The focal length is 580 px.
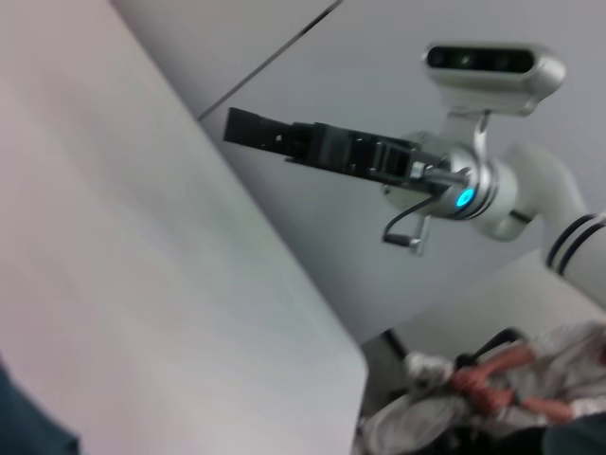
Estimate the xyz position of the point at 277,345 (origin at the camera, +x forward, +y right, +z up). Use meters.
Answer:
(0.606, -0.020, -0.120)

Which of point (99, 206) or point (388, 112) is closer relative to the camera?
point (99, 206)

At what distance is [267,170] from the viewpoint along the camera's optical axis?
2.576 feet

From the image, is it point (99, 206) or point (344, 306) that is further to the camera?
point (344, 306)

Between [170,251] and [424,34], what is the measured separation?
15.51 inches

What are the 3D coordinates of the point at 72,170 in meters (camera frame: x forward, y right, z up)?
(0.486, -0.188, 0.051)

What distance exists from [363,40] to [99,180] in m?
0.368

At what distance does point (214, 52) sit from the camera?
744 mm

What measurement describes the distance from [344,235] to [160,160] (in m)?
0.287

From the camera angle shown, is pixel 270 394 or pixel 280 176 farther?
pixel 280 176

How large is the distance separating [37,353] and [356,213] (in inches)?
19.31

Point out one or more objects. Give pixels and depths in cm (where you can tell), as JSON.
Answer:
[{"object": "seated person", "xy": [493, 380]}, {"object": "shirt", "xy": [25, 426], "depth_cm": 30.3}]

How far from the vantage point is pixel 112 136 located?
562 mm

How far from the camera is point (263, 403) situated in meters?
0.531

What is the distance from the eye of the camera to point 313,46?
2.348 feet

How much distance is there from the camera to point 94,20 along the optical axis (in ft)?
2.167

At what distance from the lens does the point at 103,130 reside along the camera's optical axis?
1.828 feet

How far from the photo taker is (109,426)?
1.244 feet
